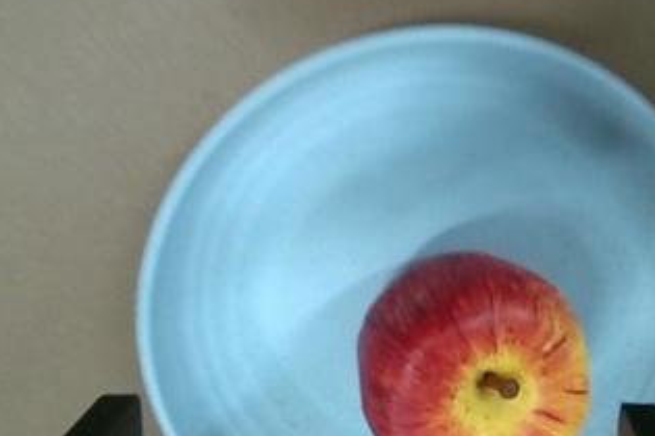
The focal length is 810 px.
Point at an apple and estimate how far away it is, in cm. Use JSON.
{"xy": [470, 343], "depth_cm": 23.2}
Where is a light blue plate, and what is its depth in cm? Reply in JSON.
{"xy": [414, 142], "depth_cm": 27.6}
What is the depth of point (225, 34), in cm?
26.9
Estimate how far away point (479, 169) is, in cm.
28.1
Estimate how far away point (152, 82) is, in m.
0.270
